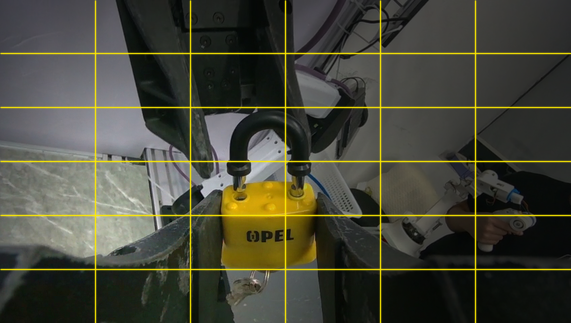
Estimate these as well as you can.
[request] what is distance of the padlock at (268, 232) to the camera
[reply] Close to 125 mm.
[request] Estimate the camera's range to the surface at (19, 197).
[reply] Somewhere near 491 mm.
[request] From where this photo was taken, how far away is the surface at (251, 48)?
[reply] I'd estimate 179 mm.
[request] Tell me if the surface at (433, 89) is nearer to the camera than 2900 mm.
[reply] yep
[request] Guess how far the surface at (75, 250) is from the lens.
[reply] It's roughly 477 mm from the lens.
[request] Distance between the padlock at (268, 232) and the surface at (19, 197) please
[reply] My estimate is 577 mm.
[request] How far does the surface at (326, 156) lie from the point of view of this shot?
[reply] It's 1089 mm away.
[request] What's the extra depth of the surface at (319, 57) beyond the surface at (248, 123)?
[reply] The gap is 598 mm.
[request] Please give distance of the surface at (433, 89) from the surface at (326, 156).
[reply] 784 mm
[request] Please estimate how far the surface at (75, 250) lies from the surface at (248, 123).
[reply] It's about 518 mm.
